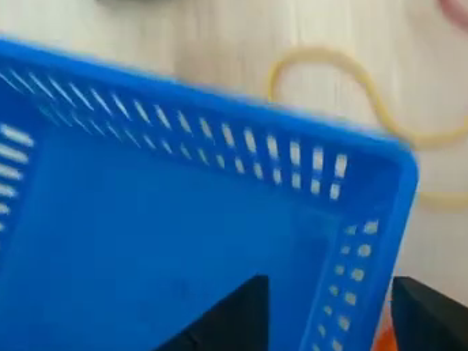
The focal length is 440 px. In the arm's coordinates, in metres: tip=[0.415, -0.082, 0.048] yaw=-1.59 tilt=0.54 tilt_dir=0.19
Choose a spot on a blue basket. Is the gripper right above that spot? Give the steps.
Blue basket: at (82, 192)
Where the gripper would land: (337, 300)
Offset right in the picture ≈ -0.101 m
Offset up in the picture ≈ 0.043 m
Picture right, in the arm's axes = (cos(yaw), sin(yaw)) = (cos(-1.59), sin(-1.59)) = (-0.019, -1.000)
Picture up, in the arm's axes = (-sin(yaw), cos(yaw)) = (1.000, -0.019)
Move = offset right × picture right + offset up × picture up = -0.101 × (-0.019, -1.000) + 0.043 × (1.000, -0.019) = (0.045, 0.100) m
Target = tip + move = (0.415, -0.082) + (0.045, 0.100) = (0.460, 0.018) m
Length of the move = √(0.045² + 0.100²) = 0.110 m
Lined up (within 0.02 m)? 0.110 ≥ 0.02, so no
